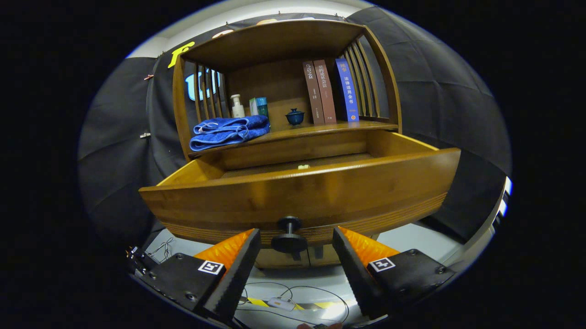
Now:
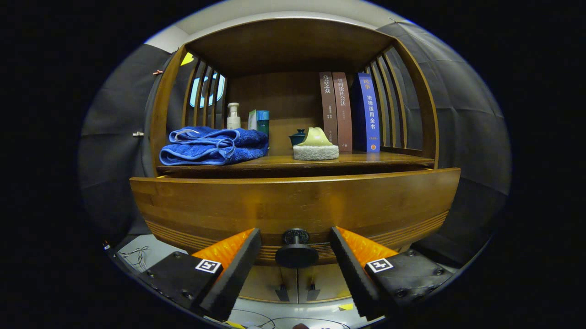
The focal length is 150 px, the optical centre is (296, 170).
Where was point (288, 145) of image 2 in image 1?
[285, 122]
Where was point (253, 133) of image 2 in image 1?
[257, 118]
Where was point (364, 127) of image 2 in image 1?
[344, 102]
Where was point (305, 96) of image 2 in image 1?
[293, 81]
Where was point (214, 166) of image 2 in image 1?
[235, 144]
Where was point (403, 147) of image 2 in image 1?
[377, 116]
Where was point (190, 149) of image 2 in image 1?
[215, 136]
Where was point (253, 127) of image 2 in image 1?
[255, 111]
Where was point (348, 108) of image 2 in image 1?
[329, 88]
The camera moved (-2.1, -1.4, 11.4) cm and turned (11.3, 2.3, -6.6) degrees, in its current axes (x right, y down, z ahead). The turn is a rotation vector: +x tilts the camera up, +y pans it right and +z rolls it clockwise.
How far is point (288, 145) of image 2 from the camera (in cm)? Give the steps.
Match in image 1: (285, 122)
Lens distortion: too large to triangulate
Estimated depth ≈ 52.4 cm
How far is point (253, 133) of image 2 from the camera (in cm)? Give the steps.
Match in image 1: (257, 118)
Lens distortion: too large to triangulate
Estimated depth ≈ 26.2 cm
